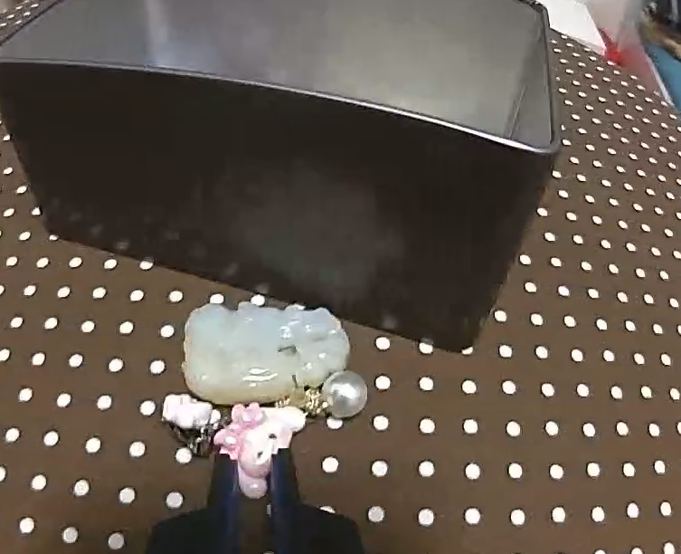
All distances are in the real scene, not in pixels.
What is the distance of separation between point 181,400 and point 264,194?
54 mm

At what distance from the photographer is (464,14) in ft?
0.559

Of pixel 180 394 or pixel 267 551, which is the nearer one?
pixel 267 551

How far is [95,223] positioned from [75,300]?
0.024 metres

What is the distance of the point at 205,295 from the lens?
0.525ft

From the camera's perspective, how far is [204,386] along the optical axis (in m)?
0.133

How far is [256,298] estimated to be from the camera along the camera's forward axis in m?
0.160

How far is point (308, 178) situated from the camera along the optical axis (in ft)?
0.408

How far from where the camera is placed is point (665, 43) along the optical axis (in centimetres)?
106.0

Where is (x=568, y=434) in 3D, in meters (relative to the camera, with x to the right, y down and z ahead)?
(0.064, 0.041, 0.141)

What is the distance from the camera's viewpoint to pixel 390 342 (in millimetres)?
155

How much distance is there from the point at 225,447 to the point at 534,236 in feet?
0.415

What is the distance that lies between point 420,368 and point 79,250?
4.43 inches

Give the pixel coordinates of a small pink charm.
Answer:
(256,450)

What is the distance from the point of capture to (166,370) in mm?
142

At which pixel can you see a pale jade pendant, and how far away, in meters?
(265, 350), 0.139 meters

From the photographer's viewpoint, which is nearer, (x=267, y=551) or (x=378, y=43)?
(x=267, y=551)

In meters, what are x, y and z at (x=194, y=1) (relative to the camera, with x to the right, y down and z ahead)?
(-0.047, -0.099, 0.177)

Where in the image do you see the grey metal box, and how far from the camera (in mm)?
(279, 165), 124 mm
